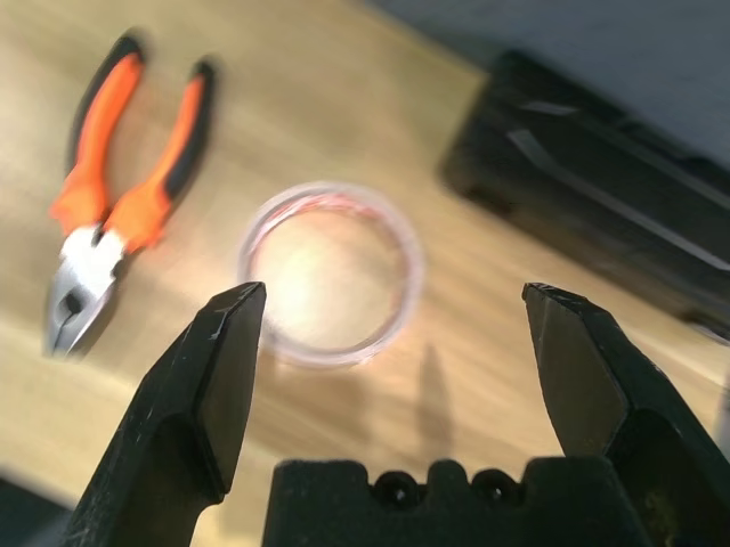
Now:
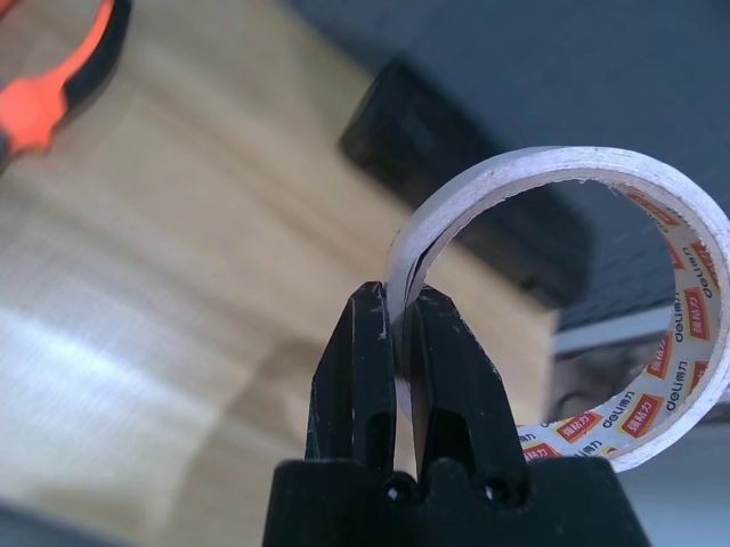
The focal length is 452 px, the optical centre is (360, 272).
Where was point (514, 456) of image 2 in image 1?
on the gripper
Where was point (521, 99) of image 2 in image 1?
[689, 77]
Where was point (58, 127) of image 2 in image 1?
[164, 220]
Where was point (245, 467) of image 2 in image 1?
hidden
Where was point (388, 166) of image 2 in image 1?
[493, 196]
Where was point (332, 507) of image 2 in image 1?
on the gripper
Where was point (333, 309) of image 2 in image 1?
[426, 365]
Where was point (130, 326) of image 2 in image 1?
hidden
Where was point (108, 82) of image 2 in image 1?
[204, 159]
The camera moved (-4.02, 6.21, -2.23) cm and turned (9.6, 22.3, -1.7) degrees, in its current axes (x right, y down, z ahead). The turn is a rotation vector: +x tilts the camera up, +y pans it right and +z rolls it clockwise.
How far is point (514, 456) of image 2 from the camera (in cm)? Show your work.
In image 1: it moves with the camera, so can't triangulate
Depth ≈ 6.8 cm
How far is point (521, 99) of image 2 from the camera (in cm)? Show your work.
In image 1: (689, 77)
Lens distortion: small
With the camera's turn undone = (689, 77) rotated by (-9.6, -22.3, 1.7) degrees = (465, 191)
Parallax in y = 191 - 99 = 92 px
Pixels from centre = 191 - 272 = -81 px
Depth = (focal length · move down - pixels from centre · move ahead) / parallax = (452 · 6.21 - (-81) · (-2.23)) / 92 = (2806.92 - 180.63) / 92 = 2626.29 / 92 = 28.5 cm
